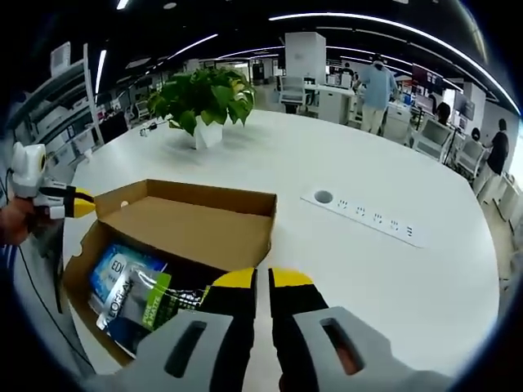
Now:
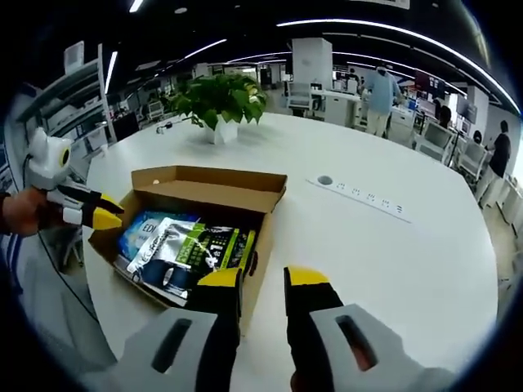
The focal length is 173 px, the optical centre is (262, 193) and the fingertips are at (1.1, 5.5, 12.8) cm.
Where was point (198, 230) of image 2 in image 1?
[165, 281]
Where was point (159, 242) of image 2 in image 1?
[124, 294]
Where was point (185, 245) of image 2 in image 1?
[150, 302]
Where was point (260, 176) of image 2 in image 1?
[245, 195]
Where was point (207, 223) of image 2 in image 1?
[173, 274]
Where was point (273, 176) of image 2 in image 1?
[260, 196]
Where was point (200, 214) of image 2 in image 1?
[166, 260]
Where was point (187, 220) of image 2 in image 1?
[152, 267]
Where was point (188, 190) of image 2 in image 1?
[160, 213]
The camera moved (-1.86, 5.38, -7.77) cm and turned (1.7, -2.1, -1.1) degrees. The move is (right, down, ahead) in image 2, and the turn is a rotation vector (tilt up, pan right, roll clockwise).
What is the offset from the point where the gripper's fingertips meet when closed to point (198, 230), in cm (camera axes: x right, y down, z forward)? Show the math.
Match in image 1: (165, 281)
Lens distortion: too large to triangulate
Estimated depth ≈ 23.4 cm
Right of the camera ≈ -9.2 cm
Down from the camera ≈ 5.5 cm
From the fingertips = (right, down, depth) - fingertips = (-9.2, 5.5, 23.4) - (1.1, 5.5, 12.8) = (-10.3, 0.0, 10.6) cm
Between the fingers? no
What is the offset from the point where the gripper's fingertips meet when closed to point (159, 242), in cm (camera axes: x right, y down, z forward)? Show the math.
Match in image 1: (124, 294)
Lens distortion: too large to triangulate
Estimated depth ≈ 21.3 cm
Right of the camera ≈ -15.0 cm
Down from the camera ≈ 7.3 cm
From the fingertips = (right, down, depth) - fingertips = (-15.0, 7.3, 21.3) - (1.1, 5.5, 12.8) = (-16.1, 1.8, 8.5) cm
Between the fingers? no
